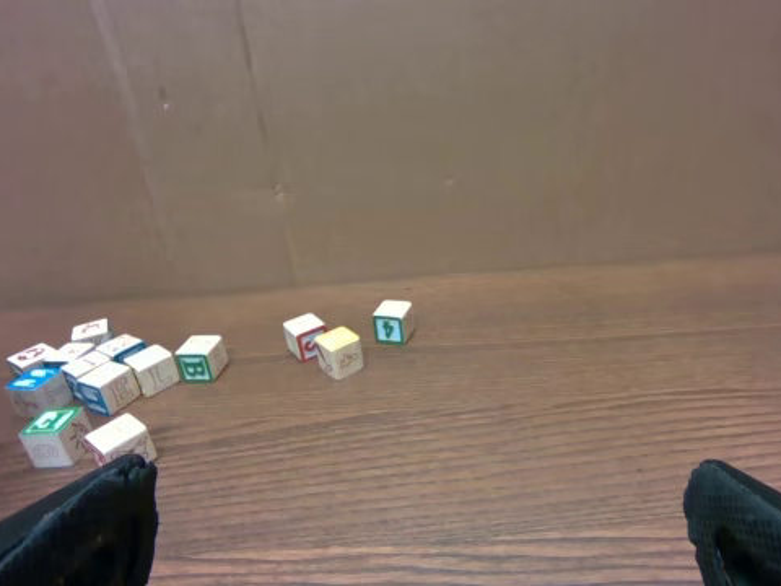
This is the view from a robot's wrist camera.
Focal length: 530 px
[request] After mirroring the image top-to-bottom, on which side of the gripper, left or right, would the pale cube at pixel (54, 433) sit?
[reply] left
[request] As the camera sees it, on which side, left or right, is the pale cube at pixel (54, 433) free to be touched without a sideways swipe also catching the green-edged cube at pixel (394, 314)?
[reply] left
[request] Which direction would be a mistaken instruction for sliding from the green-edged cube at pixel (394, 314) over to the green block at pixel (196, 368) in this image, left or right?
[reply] right
